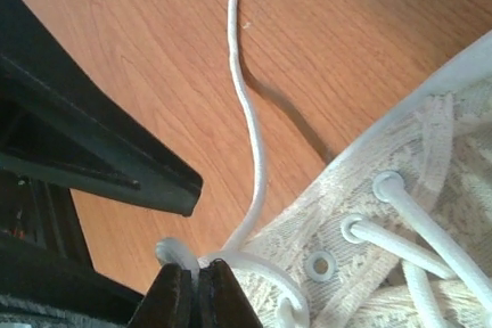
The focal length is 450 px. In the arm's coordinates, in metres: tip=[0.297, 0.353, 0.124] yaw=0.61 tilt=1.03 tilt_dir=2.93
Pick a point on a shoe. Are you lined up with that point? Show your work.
Shoe: pixel (410, 292)
Spot straight below the gripper: (335, 271)
Offset right in the picture: about 0.019 m
Offset up in the picture: about -0.005 m
Picture right, in the arm's axes = (cos(yaw), sin(yaw)) = (cos(0.61), sin(0.61)) = (0.820, 0.573)
Picture up, in the arm's axes = (-sin(yaw), cos(yaw)) = (-0.573, 0.820)
Move = offset right * picture right + offset up * picture up = 0.019 * (0.820, 0.573) + (-0.005) * (-0.573, 0.820) = (0.018, 0.007) m
Goal = tip + move = (0.297, 0.353) + (0.018, 0.007) = (0.315, 0.360) m
Length of the move = sqrt(0.018^2 + 0.007^2) = 0.019 m
Lined up (within 0.02 m)? 0.019 < 0.02, so yes
